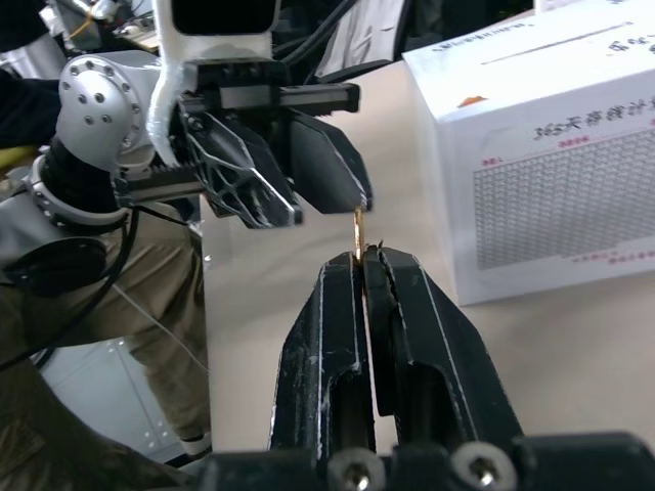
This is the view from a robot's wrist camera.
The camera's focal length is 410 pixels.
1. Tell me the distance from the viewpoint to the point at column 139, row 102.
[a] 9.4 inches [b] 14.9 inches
[a] 9.4 inches
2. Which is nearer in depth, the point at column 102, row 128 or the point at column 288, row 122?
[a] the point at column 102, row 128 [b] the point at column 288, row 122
[b] the point at column 288, row 122
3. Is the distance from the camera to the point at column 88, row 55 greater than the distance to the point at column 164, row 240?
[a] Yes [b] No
[b] No
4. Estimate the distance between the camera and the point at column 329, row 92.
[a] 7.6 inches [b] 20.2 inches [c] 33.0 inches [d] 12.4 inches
[a] 7.6 inches
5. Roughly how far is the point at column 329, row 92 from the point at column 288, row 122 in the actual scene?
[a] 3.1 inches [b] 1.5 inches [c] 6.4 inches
[b] 1.5 inches
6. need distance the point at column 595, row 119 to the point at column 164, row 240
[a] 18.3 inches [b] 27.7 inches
[b] 27.7 inches
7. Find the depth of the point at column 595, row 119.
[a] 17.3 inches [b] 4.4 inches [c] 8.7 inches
[c] 8.7 inches
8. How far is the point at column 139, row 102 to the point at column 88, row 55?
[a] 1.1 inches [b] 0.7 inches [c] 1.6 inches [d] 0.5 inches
[c] 1.6 inches
